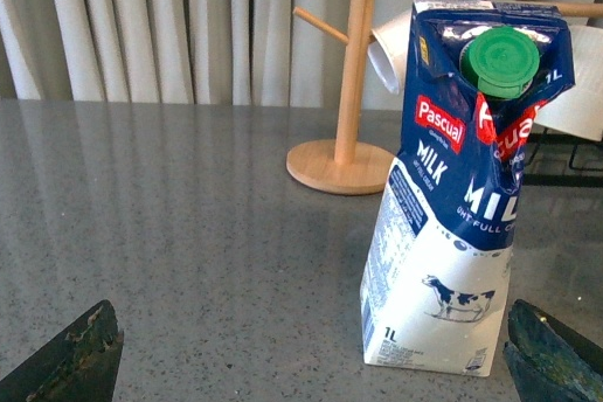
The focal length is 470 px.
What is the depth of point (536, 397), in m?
0.089
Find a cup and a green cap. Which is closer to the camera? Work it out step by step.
Cup: pixel (388, 50), depth ≈ 43.2 cm
Green cap: pixel (500, 61), depth ≈ 19.9 cm
Comparison: 19.9 < 43.2
Closer to the camera: green cap
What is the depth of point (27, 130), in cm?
61.7
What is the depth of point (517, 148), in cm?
18.7
